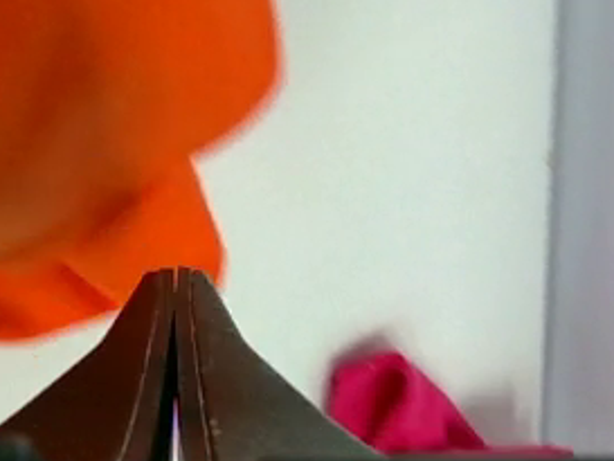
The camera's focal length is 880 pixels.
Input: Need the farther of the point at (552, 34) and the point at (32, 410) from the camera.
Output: point at (552, 34)
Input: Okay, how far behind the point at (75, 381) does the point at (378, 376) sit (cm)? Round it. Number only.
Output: 29
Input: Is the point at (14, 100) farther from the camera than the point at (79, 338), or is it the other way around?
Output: point at (79, 338)
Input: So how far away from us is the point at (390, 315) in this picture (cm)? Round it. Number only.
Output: 39
